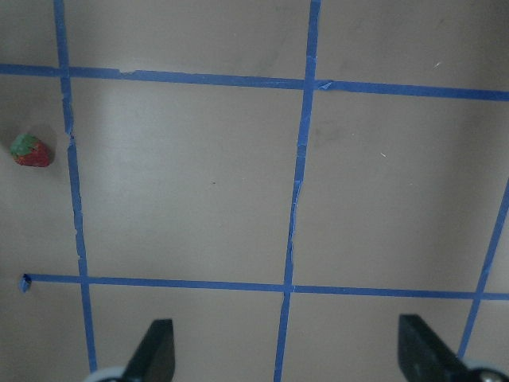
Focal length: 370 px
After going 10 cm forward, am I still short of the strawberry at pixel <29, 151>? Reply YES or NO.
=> YES.
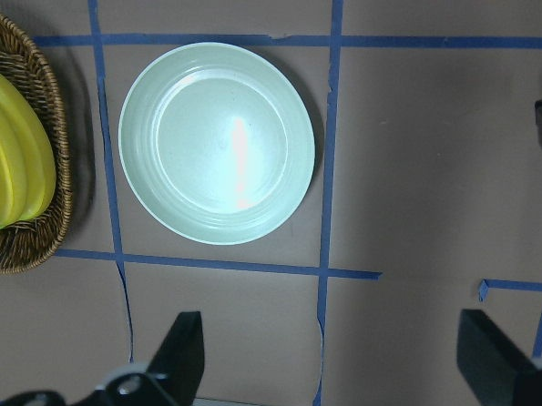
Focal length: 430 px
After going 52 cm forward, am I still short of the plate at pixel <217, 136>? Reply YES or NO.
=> NO.
